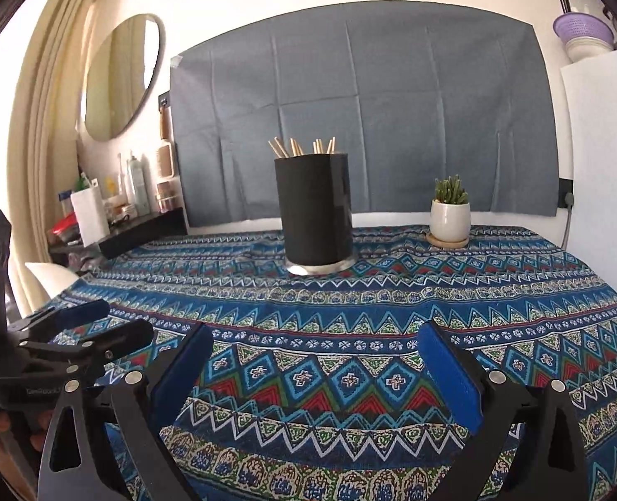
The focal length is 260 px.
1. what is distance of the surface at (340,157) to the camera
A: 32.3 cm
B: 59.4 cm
A
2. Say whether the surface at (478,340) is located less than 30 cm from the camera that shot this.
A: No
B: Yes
B
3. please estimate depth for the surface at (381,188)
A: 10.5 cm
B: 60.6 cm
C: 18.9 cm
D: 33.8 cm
B
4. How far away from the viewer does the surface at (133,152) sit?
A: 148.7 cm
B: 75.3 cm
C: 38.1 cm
B
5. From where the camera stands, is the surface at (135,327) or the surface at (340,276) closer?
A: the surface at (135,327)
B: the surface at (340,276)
A
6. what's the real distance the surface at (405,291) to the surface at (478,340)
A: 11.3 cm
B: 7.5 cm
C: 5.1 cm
A
